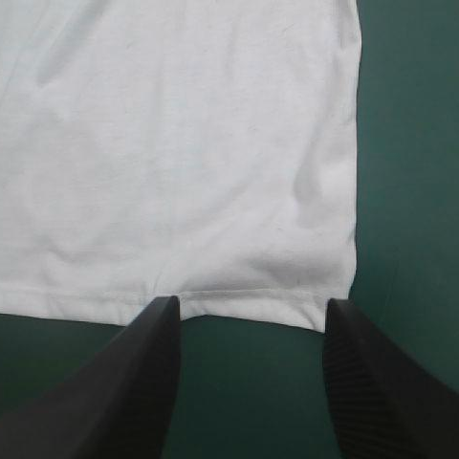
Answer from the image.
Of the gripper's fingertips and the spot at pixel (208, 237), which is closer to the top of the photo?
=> The spot at pixel (208, 237)
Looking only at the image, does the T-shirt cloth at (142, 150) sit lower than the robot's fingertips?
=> No
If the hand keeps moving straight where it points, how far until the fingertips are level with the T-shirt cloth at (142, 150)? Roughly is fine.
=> 0.21 meters
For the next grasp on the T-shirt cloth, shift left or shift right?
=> Left
